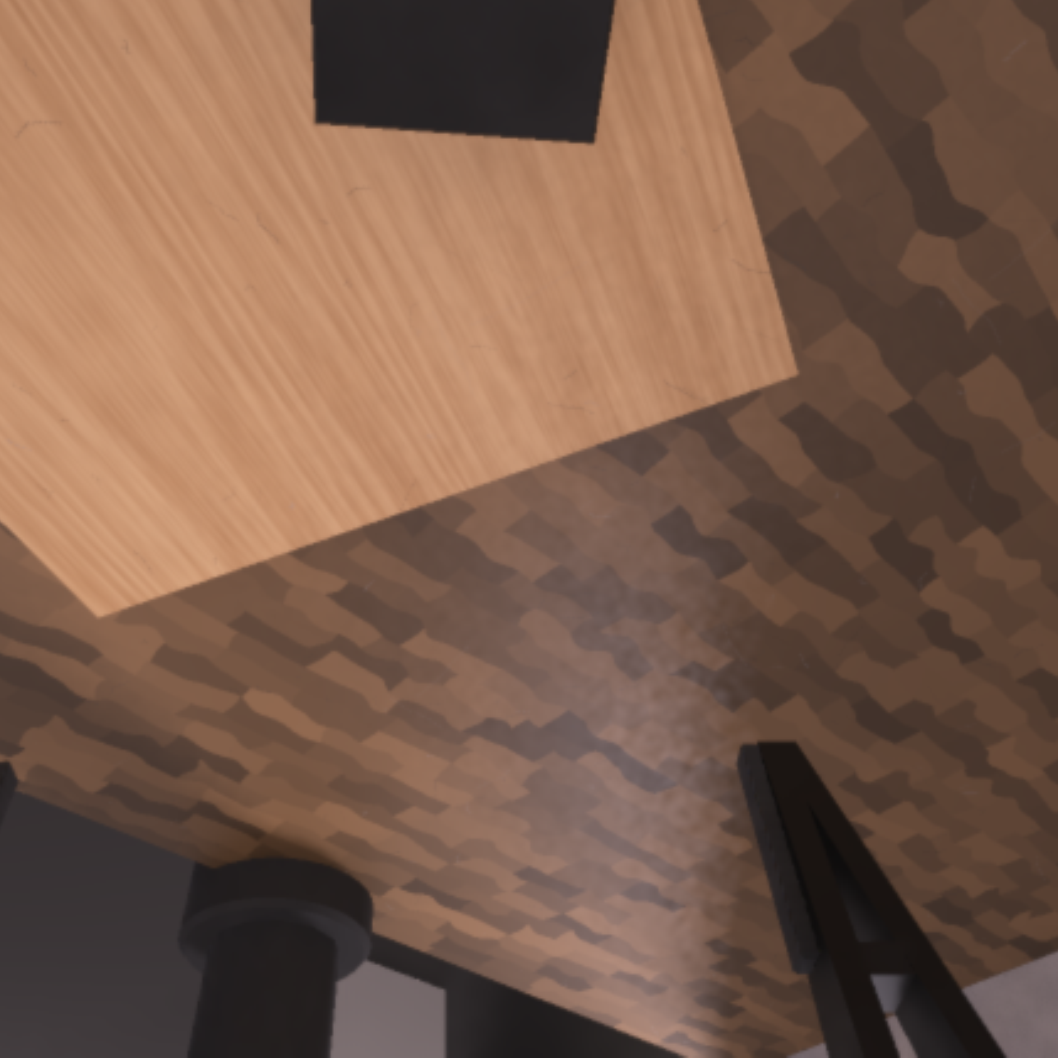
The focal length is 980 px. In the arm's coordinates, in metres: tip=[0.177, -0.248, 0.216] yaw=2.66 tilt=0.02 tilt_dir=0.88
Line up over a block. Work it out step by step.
Block: pixel (459, 18)
Where the gripper would land: (420, 205)
Offset right in the image ≈ 0.010 m
Offset up in the image ≈ 0.058 m
Image right, in the arm's axes = (cos(yaw), sin(yaw)) = (cos(2.66), sin(2.66)) = (-0.886, 0.463)
Image up, in the arm's axes = (-sin(yaw), cos(yaw)) = (-0.463, -0.886)
Move = offset right × image right + offset up × image up = 0.010 × (-0.886, 0.463) + 0.058 × (-0.463, -0.886) = (-0.036, -0.047) m
New position = tip + move = (0.177, -0.248) + (-0.036, -0.047) = (0.141, -0.295) m
Distance to move = √((-0.036)² + (-0.047)²) = 0.059 m
Lined up before moving (within 0.02 m)? 0.059 ≥ 0.02, so no
